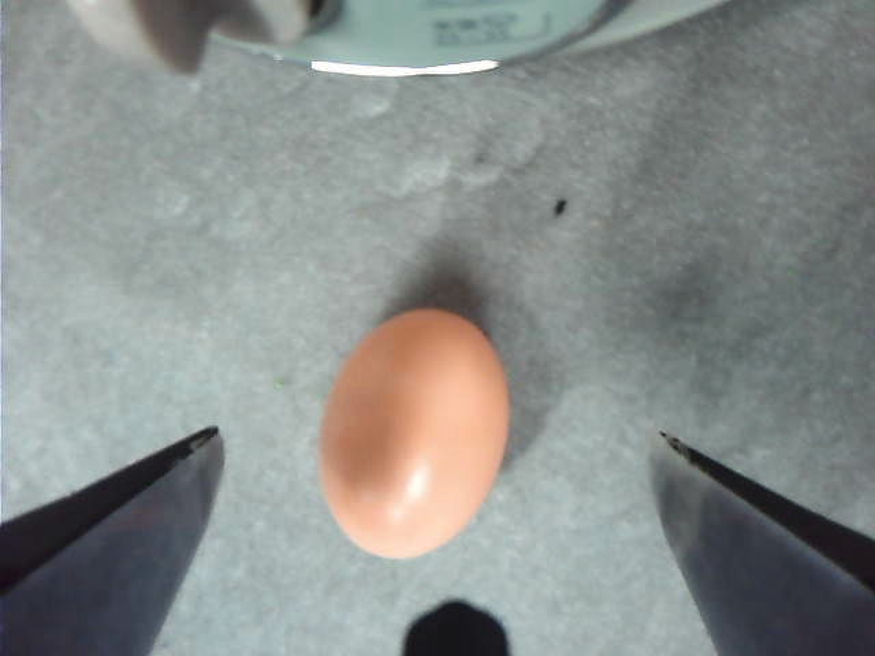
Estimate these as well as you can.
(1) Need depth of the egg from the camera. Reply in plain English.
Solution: The depth is 12.9 cm.
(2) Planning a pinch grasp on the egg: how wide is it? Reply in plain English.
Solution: Around 4.1 cm, I'd say.
